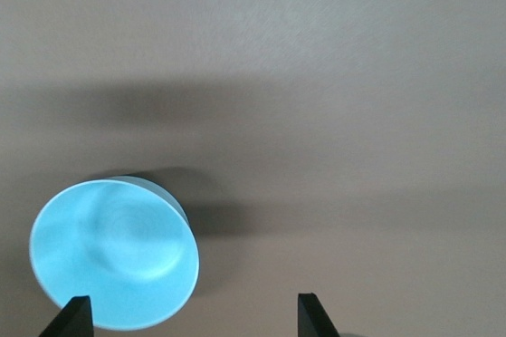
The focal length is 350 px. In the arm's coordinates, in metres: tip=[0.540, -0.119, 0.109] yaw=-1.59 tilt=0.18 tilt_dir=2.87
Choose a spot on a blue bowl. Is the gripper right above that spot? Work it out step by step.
Blue bowl: pixel (114, 254)
Where the gripper would land: (210, 207)
Gap right in the image ≈ -0.081 m
Gap up in the image ≈ -0.043 m
Image right, in the arm's axes = (cos(yaw), sin(yaw)) = (cos(-1.59), sin(-1.59)) = (-0.019, -1.000)
Image up, in the arm's axes = (-sin(yaw), cos(yaw)) = (1.000, -0.019)
Move = gap right · image right + gap up · image up = -0.081 · (-0.019, -1.000) + (-0.043) · (1.000, -0.019) = (-0.041, 0.082) m
New position = tip + move = (0.540, -0.119) + (-0.041, 0.082) = (0.499, -0.037) m
Distance to move = √((-0.041)² + 0.082²) = 0.092 m
Lined up (within 0.02 m)? 0.092 ≥ 0.02, so no
